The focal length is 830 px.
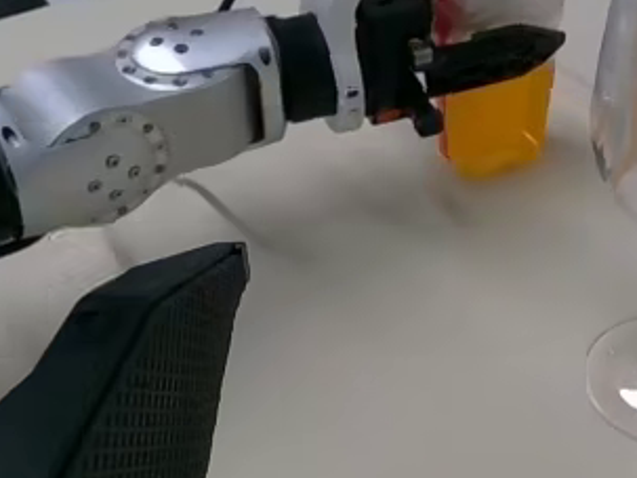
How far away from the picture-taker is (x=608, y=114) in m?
0.233

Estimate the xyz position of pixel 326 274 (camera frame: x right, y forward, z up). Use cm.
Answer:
(0.5, 38.5, -1.6)

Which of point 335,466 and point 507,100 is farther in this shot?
point 507,100

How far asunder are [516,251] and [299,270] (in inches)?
3.94

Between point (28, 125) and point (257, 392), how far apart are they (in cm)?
13.3

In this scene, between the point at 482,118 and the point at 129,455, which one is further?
the point at 482,118

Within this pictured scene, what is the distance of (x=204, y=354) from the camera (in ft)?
0.299

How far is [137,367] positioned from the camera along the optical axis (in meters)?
0.073

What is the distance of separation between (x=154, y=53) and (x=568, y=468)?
0.722ft

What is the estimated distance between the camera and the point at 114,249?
41.8 centimetres

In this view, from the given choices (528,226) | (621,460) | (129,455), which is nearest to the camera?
(129,455)

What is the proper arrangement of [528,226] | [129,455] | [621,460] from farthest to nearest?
[528,226] > [621,460] > [129,455]

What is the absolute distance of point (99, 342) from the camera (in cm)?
7.5

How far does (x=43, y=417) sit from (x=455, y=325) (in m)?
0.293

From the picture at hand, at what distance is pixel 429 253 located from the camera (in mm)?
383

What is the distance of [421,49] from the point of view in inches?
13.86

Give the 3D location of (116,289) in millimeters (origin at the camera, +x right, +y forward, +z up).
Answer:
(-19, 84, -5)

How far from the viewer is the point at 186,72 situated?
0.329m

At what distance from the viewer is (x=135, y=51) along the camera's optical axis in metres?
0.332

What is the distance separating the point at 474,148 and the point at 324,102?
9.7cm

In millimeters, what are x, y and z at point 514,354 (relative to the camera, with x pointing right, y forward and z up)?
(79, 332, -47)

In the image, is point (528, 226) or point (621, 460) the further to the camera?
point (528, 226)
